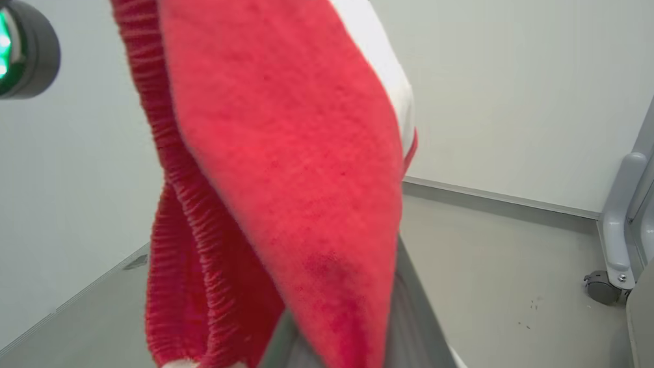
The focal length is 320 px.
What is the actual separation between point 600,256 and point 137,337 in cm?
98.5

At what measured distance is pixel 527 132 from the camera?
2.163 feet

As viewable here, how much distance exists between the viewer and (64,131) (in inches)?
22.61

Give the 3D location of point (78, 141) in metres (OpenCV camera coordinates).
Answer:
(-0.455, -0.078, 0.597)

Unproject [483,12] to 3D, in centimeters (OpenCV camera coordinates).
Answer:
(30.6, -33.6, 58.9)

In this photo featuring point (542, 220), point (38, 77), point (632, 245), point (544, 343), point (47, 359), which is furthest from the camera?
point (542, 220)

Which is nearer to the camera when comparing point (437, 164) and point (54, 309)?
point (54, 309)

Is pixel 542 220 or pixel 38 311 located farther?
pixel 542 220

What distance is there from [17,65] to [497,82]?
0.722 meters

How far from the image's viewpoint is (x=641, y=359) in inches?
14.54

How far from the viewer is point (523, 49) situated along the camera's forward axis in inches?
23.04

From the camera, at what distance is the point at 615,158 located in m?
0.596

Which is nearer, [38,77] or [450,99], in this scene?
[38,77]

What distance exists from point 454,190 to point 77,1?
0.874 metres

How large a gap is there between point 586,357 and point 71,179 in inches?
37.38

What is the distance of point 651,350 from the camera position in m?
0.354

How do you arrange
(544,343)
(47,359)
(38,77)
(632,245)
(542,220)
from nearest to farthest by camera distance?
(38,77) < (544,343) < (632,245) < (47,359) < (542,220)

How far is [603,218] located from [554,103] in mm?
275

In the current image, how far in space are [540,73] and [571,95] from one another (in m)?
0.072

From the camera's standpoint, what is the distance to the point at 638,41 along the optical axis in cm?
49.1

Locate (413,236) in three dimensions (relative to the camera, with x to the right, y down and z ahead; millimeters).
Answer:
(214, 131, 782)

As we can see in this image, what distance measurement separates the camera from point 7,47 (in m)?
0.116

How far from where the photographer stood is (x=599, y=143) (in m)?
0.599
